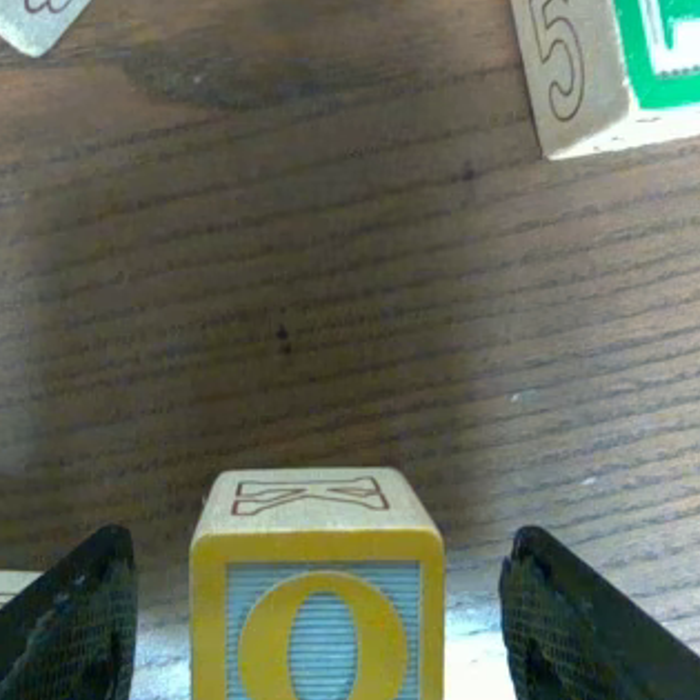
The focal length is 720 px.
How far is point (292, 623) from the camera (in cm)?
8.4
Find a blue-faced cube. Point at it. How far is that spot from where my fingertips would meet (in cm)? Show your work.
Where the fingertips would meet: at (307, 572), depth: about 9.5 cm
Blue-faced cube: at (316, 547), depth: about 8.4 cm
Ahead = object depth - fingertip depth = 8.4 - 9.5 = -1.1 cm
Right of the fingertips: about 0.1 cm
Down from the fingertips: about -0.7 cm
Distance = sqrt(ahead^2 + right^2 + down^2) = sqrt((-1.1)^2 + 0.1^2 + (-0.7)^2) = 1.3 cm
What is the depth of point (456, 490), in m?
0.115
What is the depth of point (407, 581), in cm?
8.4
